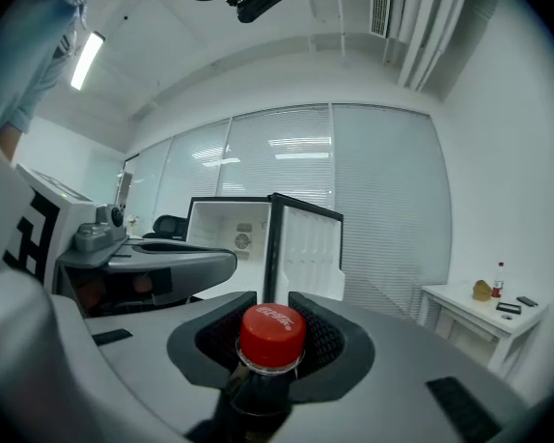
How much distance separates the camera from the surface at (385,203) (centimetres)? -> About 98 cm.
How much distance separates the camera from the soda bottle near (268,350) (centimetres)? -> About 6 cm.
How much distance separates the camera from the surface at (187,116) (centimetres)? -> About 171 cm.
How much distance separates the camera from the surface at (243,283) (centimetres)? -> About 72 cm.
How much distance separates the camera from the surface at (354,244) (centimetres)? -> About 101 cm.
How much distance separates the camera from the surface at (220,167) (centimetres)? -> About 142 cm.
